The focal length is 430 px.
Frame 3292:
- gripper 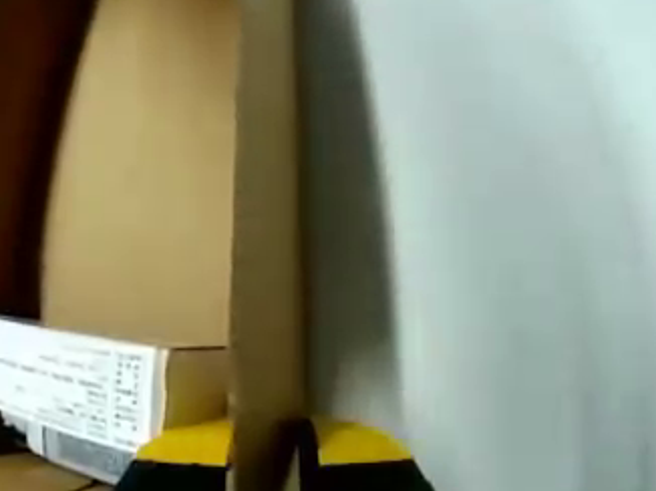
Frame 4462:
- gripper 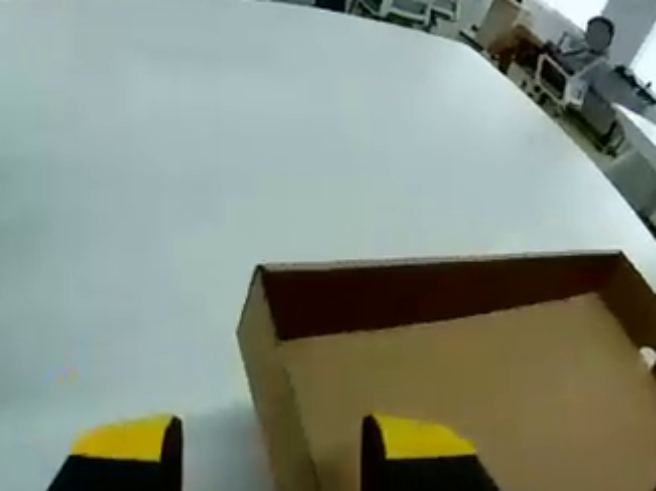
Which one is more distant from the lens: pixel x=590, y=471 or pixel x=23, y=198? pixel x=23, y=198
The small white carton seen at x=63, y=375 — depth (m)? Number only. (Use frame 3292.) 0.098
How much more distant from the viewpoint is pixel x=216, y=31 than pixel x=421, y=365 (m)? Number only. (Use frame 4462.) 0.324
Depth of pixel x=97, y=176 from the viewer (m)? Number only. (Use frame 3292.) 0.186
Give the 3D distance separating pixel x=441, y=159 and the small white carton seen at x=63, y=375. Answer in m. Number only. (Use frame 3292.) 0.158
